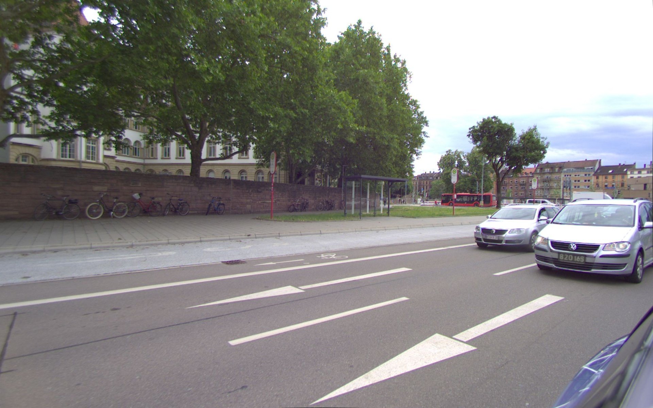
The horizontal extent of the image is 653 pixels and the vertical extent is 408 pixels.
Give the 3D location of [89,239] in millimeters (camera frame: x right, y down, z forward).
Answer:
(-6755, 1110, 9818)

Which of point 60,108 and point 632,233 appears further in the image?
point 60,108

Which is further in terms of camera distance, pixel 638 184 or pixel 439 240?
pixel 638 184

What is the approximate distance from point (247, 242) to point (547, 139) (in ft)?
133

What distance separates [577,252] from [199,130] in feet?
66.9

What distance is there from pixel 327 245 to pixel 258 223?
5.30 m

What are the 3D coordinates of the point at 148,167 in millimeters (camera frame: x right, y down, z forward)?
(-29459, -5403, 57411)

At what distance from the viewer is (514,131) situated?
39.0 meters

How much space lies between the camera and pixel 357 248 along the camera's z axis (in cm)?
1102

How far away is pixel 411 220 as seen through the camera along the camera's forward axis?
20410 millimetres

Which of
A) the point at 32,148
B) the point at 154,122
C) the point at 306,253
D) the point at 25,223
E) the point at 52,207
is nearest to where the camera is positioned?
the point at 306,253

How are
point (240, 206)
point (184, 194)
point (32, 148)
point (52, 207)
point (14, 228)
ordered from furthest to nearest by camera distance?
point (32, 148), point (240, 206), point (184, 194), point (52, 207), point (14, 228)

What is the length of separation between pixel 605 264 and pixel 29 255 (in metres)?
12.8

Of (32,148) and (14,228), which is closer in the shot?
(14,228)

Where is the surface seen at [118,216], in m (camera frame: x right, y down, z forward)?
(-9.88, 0.76, 16.39)

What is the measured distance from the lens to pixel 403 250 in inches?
418

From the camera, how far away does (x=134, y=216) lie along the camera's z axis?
1693 cm

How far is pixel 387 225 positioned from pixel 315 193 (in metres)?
15.2

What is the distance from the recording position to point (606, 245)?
6429mm

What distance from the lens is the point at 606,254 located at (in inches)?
251

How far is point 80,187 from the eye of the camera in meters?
15.1

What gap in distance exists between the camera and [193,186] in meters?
19.7

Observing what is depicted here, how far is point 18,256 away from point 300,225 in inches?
378
